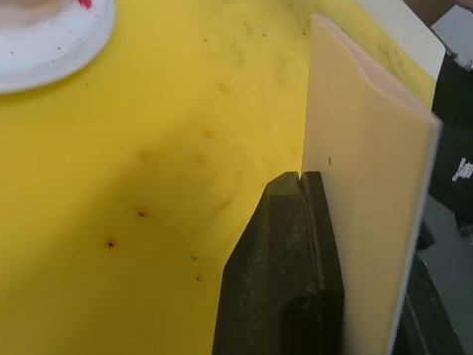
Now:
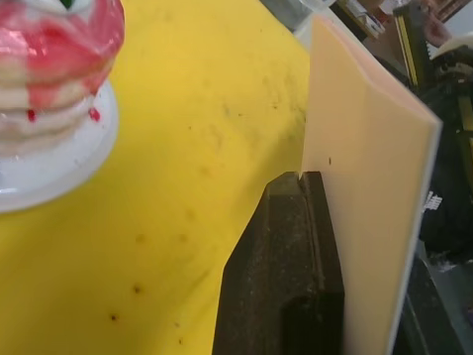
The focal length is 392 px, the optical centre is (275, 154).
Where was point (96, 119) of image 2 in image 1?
[86, 5]
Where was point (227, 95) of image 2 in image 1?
[248, 13]
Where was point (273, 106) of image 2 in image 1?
[302, 32]
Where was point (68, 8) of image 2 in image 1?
out of view
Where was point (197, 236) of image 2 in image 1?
[217, 158]
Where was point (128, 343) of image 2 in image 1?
[128, 276]
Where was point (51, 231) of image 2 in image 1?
[27, 133]
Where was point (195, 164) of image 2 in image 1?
[213, 79]
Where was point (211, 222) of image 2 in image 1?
[234, 144]
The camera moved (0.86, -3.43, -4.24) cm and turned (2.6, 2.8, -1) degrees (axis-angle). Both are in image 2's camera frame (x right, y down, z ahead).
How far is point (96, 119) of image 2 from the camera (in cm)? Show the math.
Same point in image 1: (86, 5)
Lens distortion: small
Corrected for the turn = (86, 5) rotated by (-2.6, -2.8, 1) degrees = (68, 18)
Disparity in y = 18 - 119 = -101 px
Pixels from centre = 18 - 154 = -136 px
Depth = (focal length · move down - pixels from centre · move ahead) / disparity = (392 · (-3.43) - (-136) · (-4.24)) / (-101) = (-1344.56 - 576.64) / (-101) = -1921.2 / (-101) = 19.0 cm
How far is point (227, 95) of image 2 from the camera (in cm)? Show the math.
Same point in image 1: (248, 13)
Lens distortion: small
Corrected for the turn = (248, 13) rotated by (-2.6, -2.8, 1) degrees = (232, 32)
Disparity in y = 32 - 95 = -63 px
Pixels from centre = 32 - 154 = -122 px
Depth = (focal length · move down - pixels from centre · move ahead) / disparity = (392 · (-3.43) - (-122) · (-4.24)) / (-63) = (-1344.56 - 517.28) / (-63) = -1861.84 / (-63) = 29.6 cm
